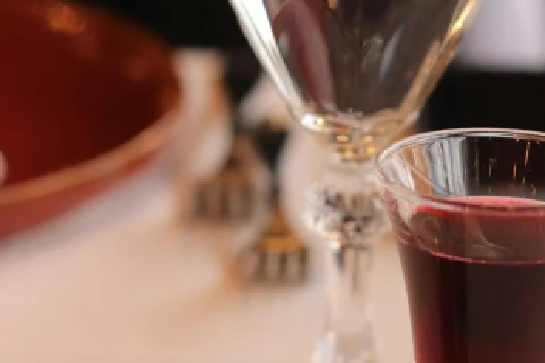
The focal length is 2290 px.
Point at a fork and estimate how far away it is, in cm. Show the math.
Pixel: (240, 158)
Endpoints: (224, 221), (246, 50)
Size in pixels = √((246 - 224)² + (221 - 50)²) = 172 px
Physical size ≈ 5.4 cm
Distance from the camera = focal length · physical size / size in pixels = 2290 · 5.4 / 172 = 71.9 cm
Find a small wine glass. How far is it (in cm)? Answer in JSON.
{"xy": [488, 357], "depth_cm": 49.6}
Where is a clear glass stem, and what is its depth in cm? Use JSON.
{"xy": [346, 335], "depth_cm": 58.6}
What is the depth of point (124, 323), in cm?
63.2
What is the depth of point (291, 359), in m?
0.62
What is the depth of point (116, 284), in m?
0.66
